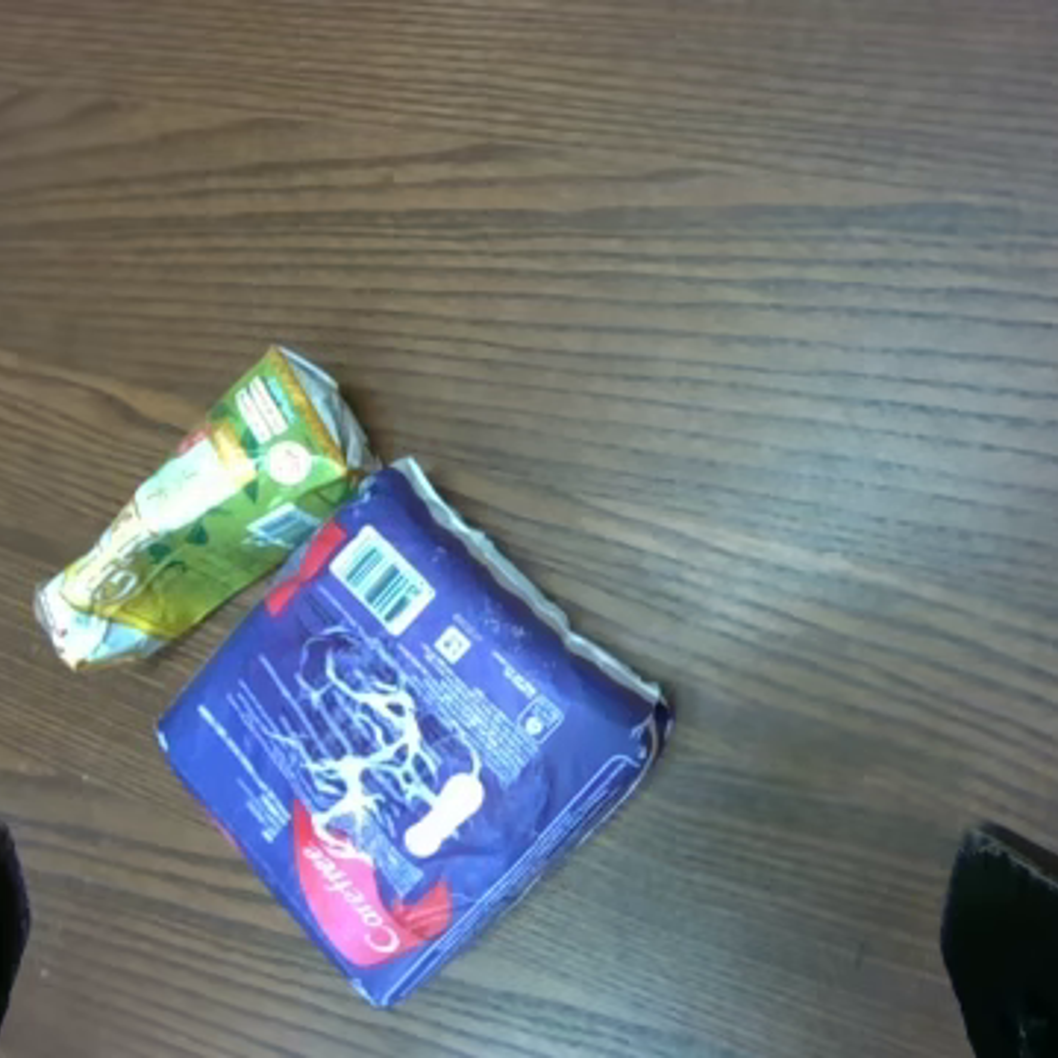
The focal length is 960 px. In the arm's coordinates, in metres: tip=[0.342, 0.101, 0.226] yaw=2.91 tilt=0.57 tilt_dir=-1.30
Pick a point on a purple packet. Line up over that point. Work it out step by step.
Purple packet: at (407, 733)
Where the gripper would land: (691, 676)
Error right in the picture ≈ -0.079 m
Error up in the picture ≈ -0.014 m
Picture right, in the arm's axes = (cos(yaw), sin(yaw)) = (cos(2.91), sin(2.91)) = (-0.973, 0.230)
Picture up, in the arm's axes = (-sin(yaw), cos(yaw)) = (-0.230, -0.973)
Move = error right * picture right + error up * picture up = -0.079 * (-0.973, 0.230) + (-0.014) * (-0.230, -0.973) = (0.080, -0.005) m
Target = tip + move = (0.342, 0.101) + (0.080, -0.005) = (0.422, 0.096) m
Distance to move = sqrt(0.080^2 + (-0.005)^2) = 0.080 m
Already lined up (within 0.02 m)? 0.080 >= 0.02, so no
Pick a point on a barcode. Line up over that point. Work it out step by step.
Barcode: at (374, 571)
Where the gripper would land: (691, 676)
Error right in the picture ≈ -0.091 m
Error up in the picture ≈ 0.034 m
Picture right, in the arm's axes = (cos(yaw), sin(yaw)) = (cos(2.91), sin(2.91)) = (-0.973, 0.230)
Picture up, in the arm's axes = (-sin(yaw), cos(yaw)) = (-0.230, -0.973)
Move = error right * picture right + error up * picture up = -0.091 * (-0.973, 0.230) + 0.034 * (-0.230, -0.973) = (0.081, -0.054) m
Target = tip + move = (0.342, 0.101) + (0.081, -0.054) = (0.423, 0.047) m
Distance to move = sqrt(0.081^2 + (-0.054)^2) = 0.097 m
Already lined up (within 0.02 m)? 0.097 >= 0.02, so no
